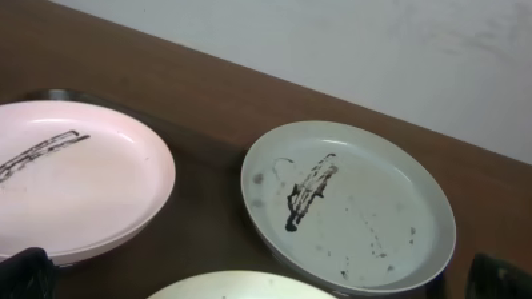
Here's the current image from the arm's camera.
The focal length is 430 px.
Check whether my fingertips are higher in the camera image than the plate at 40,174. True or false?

false

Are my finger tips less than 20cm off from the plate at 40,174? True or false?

false

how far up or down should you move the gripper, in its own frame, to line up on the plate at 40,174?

down 11.8cm

